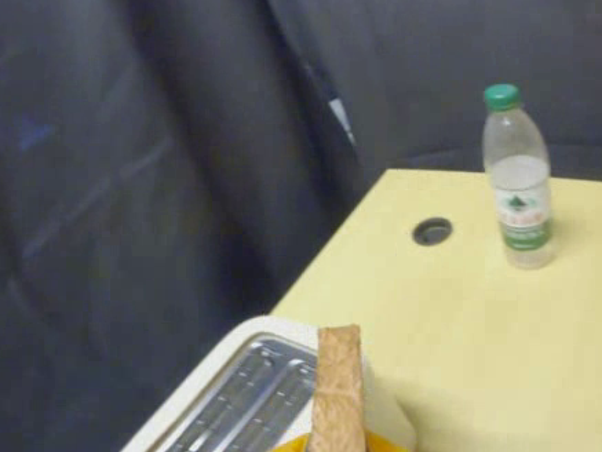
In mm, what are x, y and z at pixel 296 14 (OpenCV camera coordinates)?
(-14, -399, 667)

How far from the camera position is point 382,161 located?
31.55 inches

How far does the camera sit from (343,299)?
0.557 meters

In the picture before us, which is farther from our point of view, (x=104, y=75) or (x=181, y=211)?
(x=181, y=211)

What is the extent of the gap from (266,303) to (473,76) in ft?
1.812

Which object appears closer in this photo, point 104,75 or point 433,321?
point 433,321

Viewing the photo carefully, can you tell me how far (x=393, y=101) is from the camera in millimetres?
706

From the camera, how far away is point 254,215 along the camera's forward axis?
76.5cm

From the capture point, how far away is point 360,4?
0.607 meters

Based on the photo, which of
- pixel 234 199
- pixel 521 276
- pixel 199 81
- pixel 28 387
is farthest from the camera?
pixel 234 199

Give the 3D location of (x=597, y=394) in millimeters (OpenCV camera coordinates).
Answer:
(256, 165, 304)

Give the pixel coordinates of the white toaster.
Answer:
(221, 426)

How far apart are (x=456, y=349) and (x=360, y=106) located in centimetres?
49.7

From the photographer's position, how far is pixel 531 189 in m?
0.392

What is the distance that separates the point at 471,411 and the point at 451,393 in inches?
1.21

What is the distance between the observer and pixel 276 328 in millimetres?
308

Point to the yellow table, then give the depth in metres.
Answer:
[551,397], 0.325 metres

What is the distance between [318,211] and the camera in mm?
829

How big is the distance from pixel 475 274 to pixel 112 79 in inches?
22.27

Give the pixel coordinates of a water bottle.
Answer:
[518,178]
